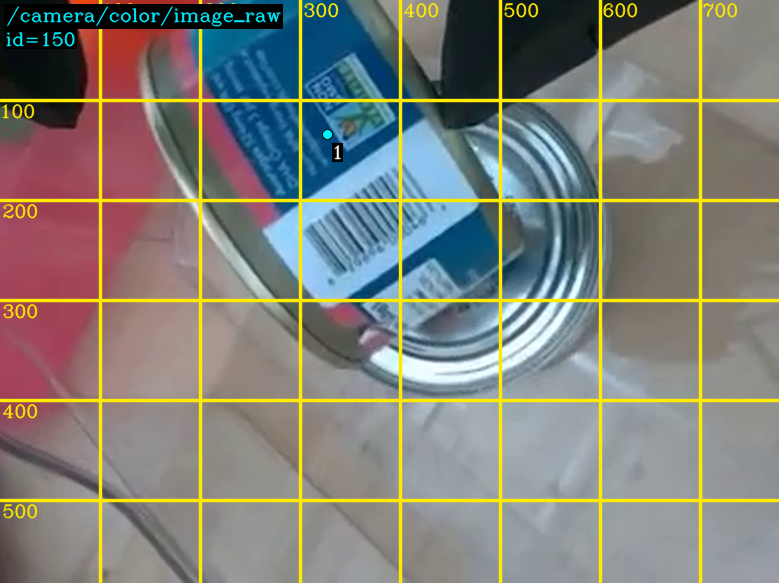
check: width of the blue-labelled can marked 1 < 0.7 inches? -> nope
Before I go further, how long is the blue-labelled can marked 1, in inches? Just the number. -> 2.6
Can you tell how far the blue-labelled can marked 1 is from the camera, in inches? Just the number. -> 4.2
